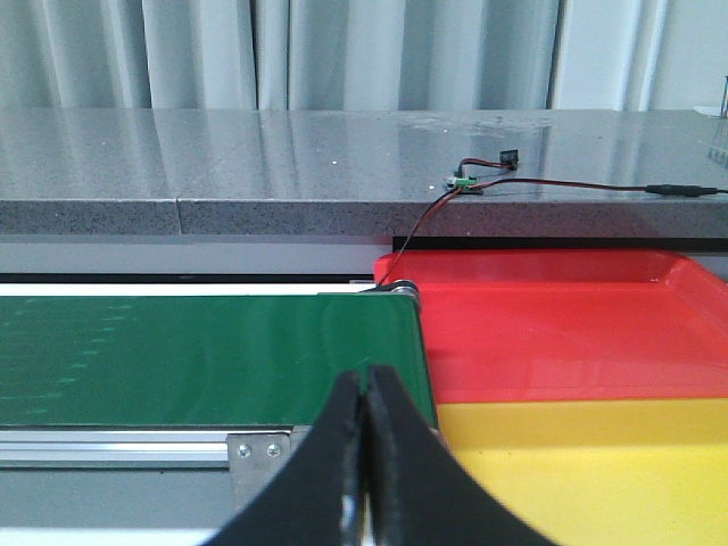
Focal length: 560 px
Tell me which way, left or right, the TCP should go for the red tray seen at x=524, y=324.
Right.
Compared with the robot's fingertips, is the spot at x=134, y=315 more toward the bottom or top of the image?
Top.
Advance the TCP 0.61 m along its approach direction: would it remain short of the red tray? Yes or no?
No.
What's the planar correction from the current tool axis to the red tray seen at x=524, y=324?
Right by 0.146 m, down by 0.166 m.
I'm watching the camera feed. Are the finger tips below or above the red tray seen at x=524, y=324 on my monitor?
Below.
